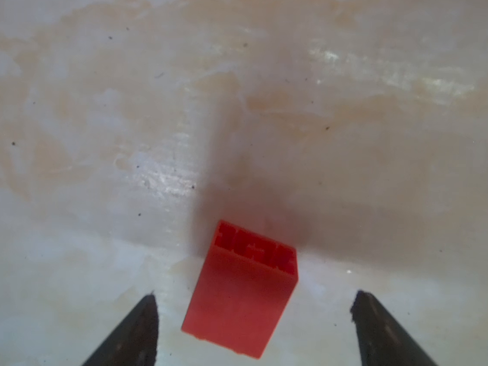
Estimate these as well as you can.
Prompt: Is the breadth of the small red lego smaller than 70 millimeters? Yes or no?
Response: Yes

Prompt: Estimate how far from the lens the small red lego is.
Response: ~98 millimeters

